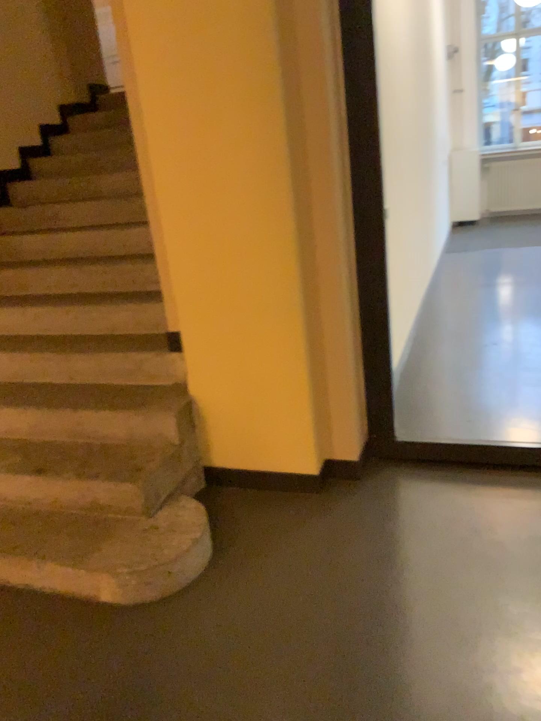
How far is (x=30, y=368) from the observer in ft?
9.80

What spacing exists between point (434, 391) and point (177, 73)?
2.16 meters

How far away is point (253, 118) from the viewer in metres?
2.16

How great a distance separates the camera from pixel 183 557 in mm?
2107

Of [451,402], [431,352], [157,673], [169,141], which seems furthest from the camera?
[431,352]

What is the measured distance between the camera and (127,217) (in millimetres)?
3879

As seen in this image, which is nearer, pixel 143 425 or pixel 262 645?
pixel 262 645

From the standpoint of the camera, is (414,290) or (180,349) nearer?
(180,349)

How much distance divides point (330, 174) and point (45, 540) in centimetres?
173

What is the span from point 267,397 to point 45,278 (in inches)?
69.8

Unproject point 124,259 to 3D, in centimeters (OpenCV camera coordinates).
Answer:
(-84, -54, 352)

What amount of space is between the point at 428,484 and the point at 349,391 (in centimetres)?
52

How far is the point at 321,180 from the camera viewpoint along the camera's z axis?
7.48 feet

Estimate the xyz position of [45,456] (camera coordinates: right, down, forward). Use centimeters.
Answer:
(-96, 45, 260)

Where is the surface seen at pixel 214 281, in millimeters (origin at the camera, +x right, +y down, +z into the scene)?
(-221, -285, 2430)

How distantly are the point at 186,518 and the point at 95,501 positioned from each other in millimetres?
393

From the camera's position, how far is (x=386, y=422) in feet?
9.22

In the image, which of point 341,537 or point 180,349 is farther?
point 180,349

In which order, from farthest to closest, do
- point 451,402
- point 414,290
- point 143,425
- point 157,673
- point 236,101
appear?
point 414,290, point 451,402, point 143,425, point 236,101, point 157,673

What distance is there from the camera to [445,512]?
2365 millimetres

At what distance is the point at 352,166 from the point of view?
2375mm

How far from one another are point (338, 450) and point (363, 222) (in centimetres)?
99

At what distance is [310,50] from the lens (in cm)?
215
